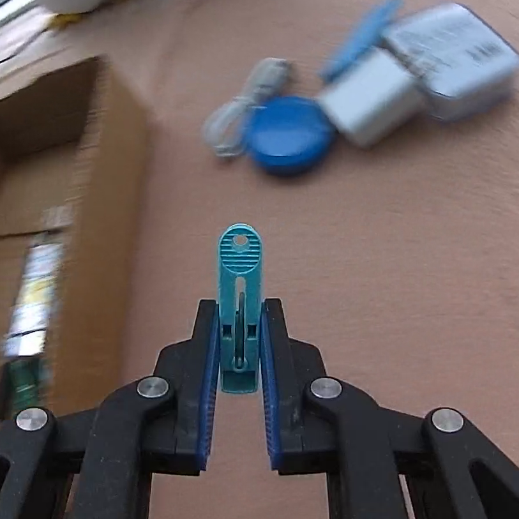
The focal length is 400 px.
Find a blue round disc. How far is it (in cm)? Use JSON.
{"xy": [288, 136], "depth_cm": 22.1}
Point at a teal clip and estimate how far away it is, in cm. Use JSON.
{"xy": [238, 246], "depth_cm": 11.3}
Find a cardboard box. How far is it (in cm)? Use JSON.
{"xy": [57, 154], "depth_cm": 30.0}
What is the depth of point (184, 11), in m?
0.342
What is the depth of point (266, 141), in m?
0.224
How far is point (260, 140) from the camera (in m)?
0.226
